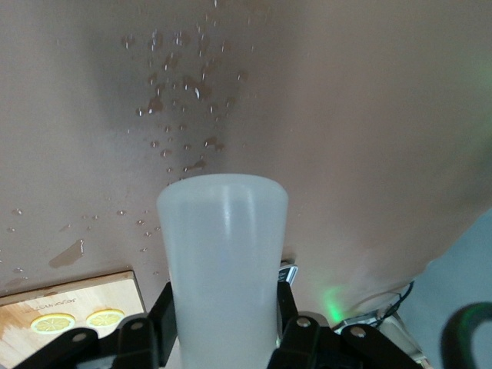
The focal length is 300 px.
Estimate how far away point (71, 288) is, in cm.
42.7
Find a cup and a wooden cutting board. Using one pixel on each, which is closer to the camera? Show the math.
Cup: pixel (223, 221), depth ≈ 13.2 cm
Wooden cutting board: pixel (79, 299), depth ≈ 44.4 cm
Comparison: 13.2 < 44.4
Closer to the camera: cup
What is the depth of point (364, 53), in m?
0.32
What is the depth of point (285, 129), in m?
0.36
